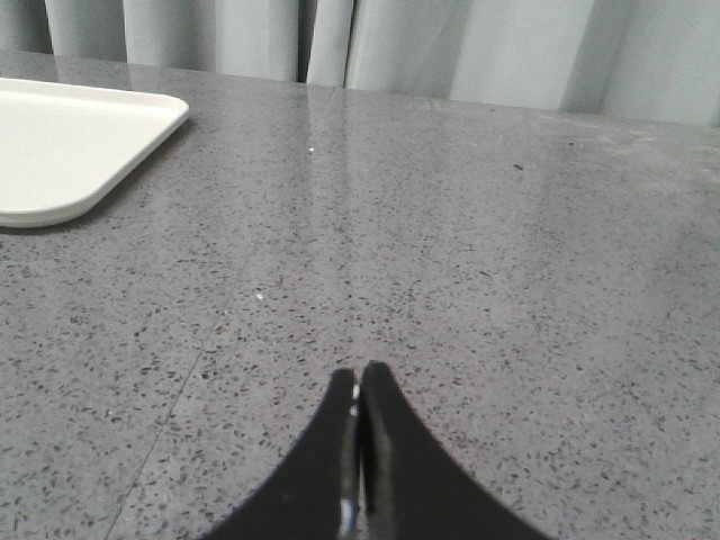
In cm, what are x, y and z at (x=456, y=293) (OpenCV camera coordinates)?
(5.0, 1.8, 27.5)

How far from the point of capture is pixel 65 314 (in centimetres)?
23.4

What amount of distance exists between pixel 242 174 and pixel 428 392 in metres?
0.222

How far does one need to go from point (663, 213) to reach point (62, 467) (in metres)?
0.380

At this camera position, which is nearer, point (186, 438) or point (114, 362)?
point (186, 438)

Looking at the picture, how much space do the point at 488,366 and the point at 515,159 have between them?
267 mm

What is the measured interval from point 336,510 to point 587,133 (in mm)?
542

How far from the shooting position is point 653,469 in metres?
0.192

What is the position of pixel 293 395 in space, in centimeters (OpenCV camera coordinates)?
(-2.4, 5.1, 20.6)

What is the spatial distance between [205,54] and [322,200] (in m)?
0.373

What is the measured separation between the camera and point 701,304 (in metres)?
0.287

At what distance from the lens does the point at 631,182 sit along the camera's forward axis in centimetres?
43.1

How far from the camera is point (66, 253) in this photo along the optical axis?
0.897 feet

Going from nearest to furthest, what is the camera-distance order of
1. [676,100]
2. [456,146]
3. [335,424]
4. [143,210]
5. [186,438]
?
1. [335,424]
2. [186,438]
3. [143,210]
4. [456,146]
5. [676,100]

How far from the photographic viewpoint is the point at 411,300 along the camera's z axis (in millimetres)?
266

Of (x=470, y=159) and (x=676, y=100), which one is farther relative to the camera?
(x=676, y=100)

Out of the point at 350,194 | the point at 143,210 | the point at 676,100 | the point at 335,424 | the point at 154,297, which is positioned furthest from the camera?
the point at 676,100

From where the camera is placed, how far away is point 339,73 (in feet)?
1.989

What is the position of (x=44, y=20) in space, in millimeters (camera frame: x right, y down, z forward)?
(-355, -269, 636)

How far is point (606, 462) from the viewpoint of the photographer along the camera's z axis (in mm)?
193

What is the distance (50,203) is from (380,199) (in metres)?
0.194

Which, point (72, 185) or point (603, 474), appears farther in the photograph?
point (72, 185)

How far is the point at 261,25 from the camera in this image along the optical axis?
584 millimetres
